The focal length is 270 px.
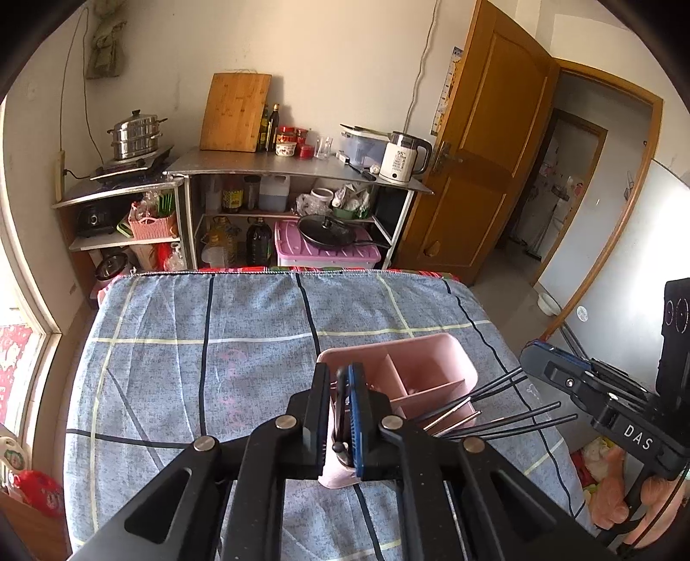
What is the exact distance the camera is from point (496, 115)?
0.995 meters

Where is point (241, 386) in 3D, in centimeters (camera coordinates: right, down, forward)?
(-12.9, 10.7, 31.0)

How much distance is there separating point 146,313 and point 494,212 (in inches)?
73.27

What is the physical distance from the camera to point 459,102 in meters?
0.937

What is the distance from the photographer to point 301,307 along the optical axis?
435 mm

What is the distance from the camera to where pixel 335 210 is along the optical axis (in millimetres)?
1441

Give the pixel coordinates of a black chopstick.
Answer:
[341, 401]

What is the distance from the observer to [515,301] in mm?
2068

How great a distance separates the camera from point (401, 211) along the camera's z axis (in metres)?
1.251

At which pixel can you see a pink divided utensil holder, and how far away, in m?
[425, 370], 0.274 m

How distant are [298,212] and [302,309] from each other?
1.084 m

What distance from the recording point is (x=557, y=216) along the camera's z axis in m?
2.717

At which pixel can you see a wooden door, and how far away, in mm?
(487, 143), 1118 mm

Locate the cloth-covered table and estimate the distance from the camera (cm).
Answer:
(215,337), 35.5 cm

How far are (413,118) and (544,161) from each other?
7.736 ft

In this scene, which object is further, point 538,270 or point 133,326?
point 538,270

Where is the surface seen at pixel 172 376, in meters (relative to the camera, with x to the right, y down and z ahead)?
(-0.226, 0.099, 0.291)

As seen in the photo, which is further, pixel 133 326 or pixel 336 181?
pixel 336 181

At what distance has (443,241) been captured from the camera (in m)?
1.572

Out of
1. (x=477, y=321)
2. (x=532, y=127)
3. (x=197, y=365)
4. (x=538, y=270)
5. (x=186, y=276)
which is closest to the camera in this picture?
(x=197, y=365)

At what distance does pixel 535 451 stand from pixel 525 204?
336.9 cm
